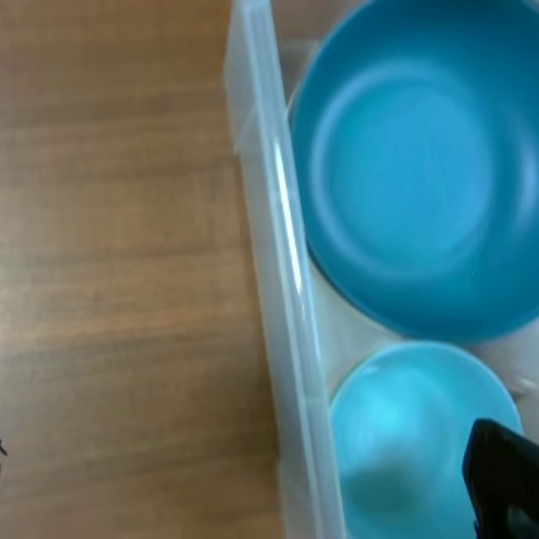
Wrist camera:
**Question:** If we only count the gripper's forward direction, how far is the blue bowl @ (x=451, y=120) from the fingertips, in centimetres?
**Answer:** 25.9cm

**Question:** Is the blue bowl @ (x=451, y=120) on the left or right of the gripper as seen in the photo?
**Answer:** Right

